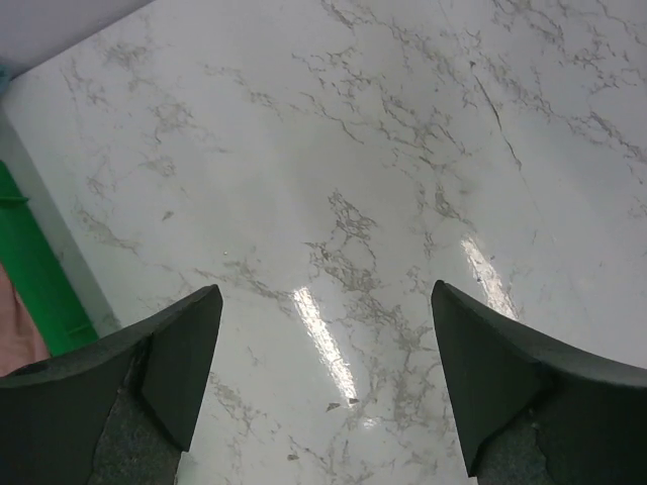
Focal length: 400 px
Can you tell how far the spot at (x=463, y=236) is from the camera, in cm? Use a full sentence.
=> The range from the camera to the spot at (x=463, y=236) is 34.4 centimeters.
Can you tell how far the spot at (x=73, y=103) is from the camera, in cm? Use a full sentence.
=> The range from the camera to the spot at (x=73, y=103) is 35.2 centimeters.
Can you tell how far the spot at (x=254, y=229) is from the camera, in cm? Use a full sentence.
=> The range from the camera to the spot at (x=254, y=229) is 35.3 centimeters.
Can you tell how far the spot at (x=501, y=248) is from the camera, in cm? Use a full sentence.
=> The range from the camera to the spot at (x=501, y=248) is 34.3 centimeters.
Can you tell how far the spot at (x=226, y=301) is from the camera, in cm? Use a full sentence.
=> The range from the camera to the spot at (x=226, y=301) is 35.8 centimeters.
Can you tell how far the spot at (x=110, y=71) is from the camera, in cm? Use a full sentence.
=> The range from the camera to the spot at (x=110, y=71) is 34.8 centimeters.
